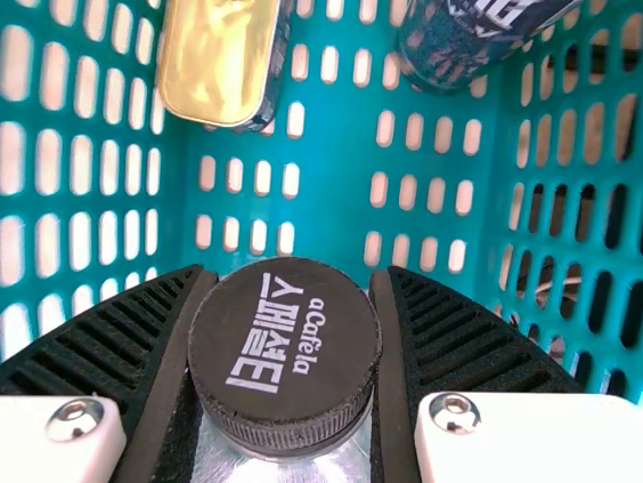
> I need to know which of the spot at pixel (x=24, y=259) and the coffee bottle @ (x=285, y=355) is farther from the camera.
the spot at pixel (x=24, y=259)
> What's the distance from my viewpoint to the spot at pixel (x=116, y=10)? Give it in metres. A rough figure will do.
0.20 metres
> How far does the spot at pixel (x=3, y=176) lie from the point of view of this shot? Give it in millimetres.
159 millimetres
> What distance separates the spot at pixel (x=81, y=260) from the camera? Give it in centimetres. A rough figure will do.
20 centimetres
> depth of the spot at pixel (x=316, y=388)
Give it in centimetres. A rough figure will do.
8 centimetres
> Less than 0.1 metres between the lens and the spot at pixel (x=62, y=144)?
no
